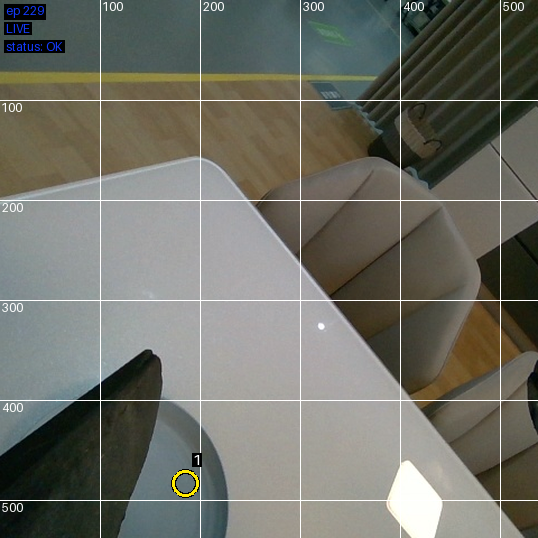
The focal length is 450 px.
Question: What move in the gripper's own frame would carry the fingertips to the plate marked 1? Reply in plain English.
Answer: 12.1 centimeters left, 32.2 centimeters down and 19.5 centimeters forward, relative to the hand.

